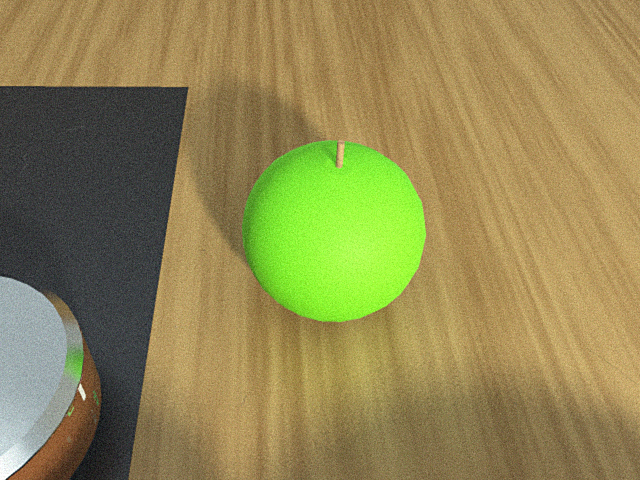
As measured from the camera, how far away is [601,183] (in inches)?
12.24

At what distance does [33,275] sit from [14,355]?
7.4 cm

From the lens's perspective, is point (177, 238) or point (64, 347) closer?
point (64, 347)

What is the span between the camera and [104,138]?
318mm

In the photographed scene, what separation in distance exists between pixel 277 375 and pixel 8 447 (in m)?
0.091

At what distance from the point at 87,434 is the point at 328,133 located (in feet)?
0.639

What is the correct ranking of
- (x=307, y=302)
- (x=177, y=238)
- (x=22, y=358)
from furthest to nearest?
1. (x=177, y=238)
2. (x=307, y=302)
3. (x=22, y=358)

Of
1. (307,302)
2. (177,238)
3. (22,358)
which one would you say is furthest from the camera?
(177,238)

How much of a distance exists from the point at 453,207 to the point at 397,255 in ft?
0.310

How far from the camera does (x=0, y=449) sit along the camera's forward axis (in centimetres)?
16.8

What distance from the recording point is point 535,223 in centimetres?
28.9

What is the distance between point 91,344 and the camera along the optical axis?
23.3cm

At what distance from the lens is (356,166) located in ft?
0.698

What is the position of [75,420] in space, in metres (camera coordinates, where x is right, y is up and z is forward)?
(-0.074, -0.055, 0.187)

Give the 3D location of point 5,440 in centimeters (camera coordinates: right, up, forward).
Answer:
(-8.6, -5.5, 16.9)

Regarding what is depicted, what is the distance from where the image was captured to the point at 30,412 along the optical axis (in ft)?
0.575

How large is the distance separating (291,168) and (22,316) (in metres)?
0.100

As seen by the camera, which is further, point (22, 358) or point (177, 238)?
point (177, 238)

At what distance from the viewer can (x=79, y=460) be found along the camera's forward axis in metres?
0.195

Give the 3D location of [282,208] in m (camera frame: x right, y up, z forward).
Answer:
(-0.013, 0.011, 0.207)

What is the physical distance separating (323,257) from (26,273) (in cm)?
13.3

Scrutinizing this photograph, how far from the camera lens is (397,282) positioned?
0.709 ft
